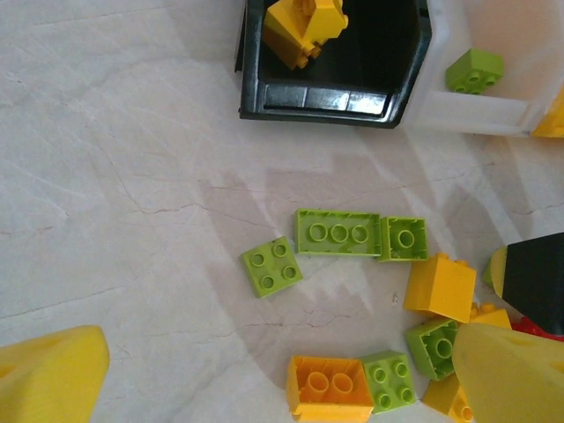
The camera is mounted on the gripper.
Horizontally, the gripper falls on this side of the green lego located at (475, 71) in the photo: left
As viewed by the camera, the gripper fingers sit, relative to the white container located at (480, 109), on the left.
